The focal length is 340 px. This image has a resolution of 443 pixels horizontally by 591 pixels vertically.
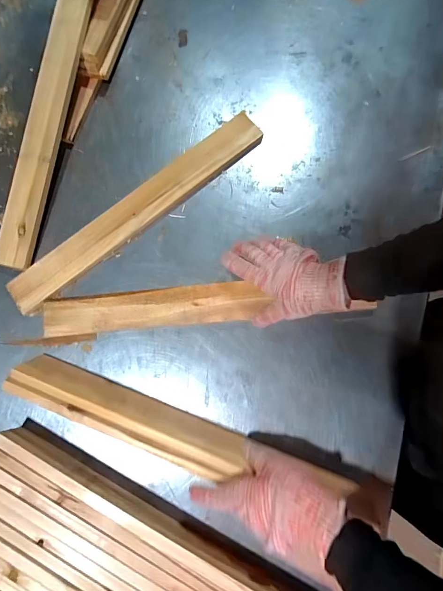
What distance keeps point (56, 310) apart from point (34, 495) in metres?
0.24

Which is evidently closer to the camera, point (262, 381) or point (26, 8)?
point (262, 381)

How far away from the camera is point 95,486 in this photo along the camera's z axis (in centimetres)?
43.7

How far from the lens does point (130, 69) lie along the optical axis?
61.3 centimetres

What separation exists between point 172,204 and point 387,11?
22.61 inches

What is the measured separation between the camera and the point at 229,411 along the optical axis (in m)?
0.50

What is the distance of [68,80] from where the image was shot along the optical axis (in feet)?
1.76

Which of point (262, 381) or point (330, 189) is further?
point (330, 189)

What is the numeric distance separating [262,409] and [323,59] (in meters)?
0.62

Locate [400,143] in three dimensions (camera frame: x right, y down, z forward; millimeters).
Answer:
(308, -266, 593)

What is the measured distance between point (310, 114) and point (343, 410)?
495 mm

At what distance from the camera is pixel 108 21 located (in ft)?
1.83

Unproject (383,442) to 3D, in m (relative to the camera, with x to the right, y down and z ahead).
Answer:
(0.221, 0.201, 0.497)

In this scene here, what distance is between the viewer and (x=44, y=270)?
51.6 cm

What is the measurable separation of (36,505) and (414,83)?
2.909ft

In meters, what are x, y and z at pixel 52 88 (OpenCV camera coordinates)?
(-0.289, -0.354, 0.533)

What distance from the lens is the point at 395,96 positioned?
0.61m

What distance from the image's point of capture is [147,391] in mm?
498

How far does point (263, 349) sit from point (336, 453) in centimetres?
16.9

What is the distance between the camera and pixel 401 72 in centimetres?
61.8

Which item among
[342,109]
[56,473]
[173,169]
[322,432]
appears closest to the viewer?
[56,473]

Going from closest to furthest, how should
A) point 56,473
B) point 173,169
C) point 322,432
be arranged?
point 56,473
point 322,432
point 173,169

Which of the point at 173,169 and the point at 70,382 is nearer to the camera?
the point at 70,382
